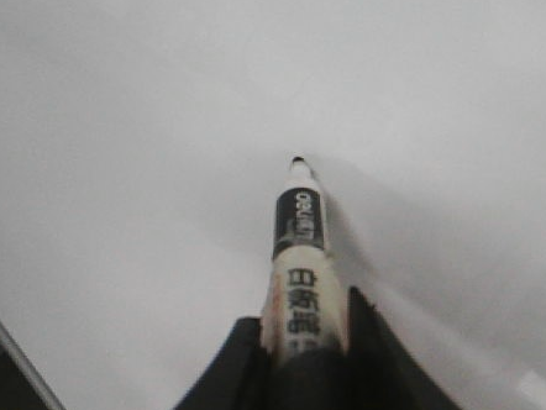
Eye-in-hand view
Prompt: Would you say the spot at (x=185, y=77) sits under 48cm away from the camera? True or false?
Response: True.

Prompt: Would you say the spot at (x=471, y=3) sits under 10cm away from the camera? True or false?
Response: False.

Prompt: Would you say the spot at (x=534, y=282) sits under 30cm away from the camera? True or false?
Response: True.

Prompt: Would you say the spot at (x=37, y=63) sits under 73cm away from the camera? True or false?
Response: True.

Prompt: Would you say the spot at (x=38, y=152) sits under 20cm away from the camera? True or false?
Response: False.

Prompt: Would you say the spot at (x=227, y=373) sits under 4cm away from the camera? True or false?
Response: False.

